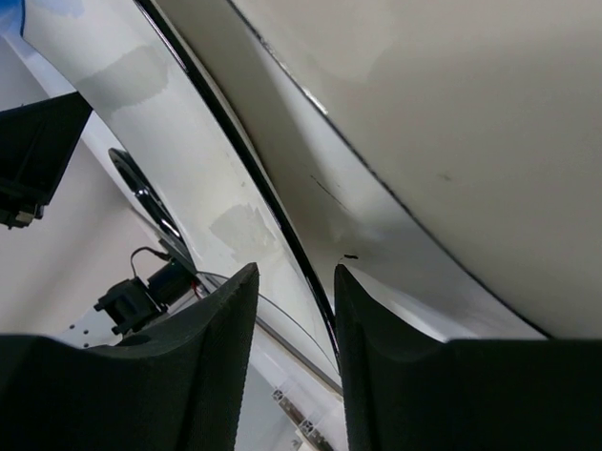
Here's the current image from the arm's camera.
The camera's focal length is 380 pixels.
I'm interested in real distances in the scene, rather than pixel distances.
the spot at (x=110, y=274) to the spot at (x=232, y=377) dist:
89.2 cm
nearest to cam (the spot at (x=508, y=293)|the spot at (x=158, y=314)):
the spot at (x=508, y=293)
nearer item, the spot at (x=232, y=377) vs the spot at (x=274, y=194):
the spot at (x=232, y=377)
